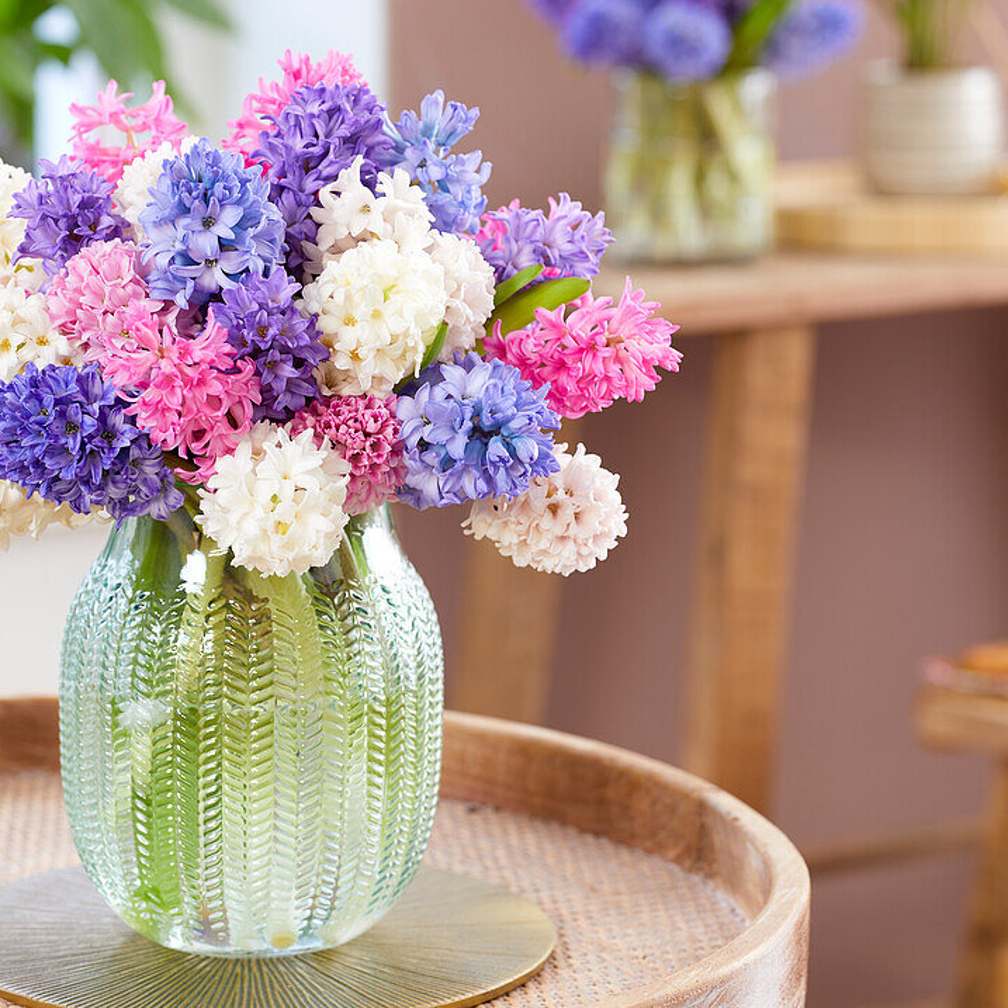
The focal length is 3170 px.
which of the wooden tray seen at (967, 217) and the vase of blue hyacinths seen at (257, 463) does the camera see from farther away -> the wooden tray
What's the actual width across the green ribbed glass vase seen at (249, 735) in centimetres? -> 16cm
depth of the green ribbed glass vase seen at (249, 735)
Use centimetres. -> 137cm
